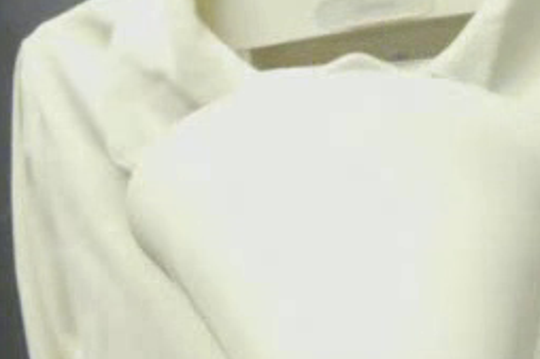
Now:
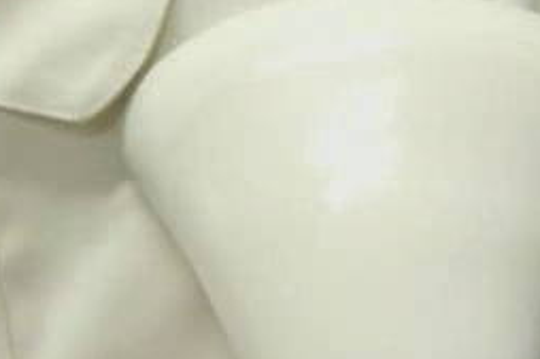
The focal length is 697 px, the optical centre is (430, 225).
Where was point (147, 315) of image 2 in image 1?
out of view
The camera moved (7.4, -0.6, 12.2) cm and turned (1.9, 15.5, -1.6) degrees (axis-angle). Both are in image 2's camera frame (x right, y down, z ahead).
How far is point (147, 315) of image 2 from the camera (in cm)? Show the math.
In image 1: out of view, so can't triangulate
Depth ≈ 15.1 cm
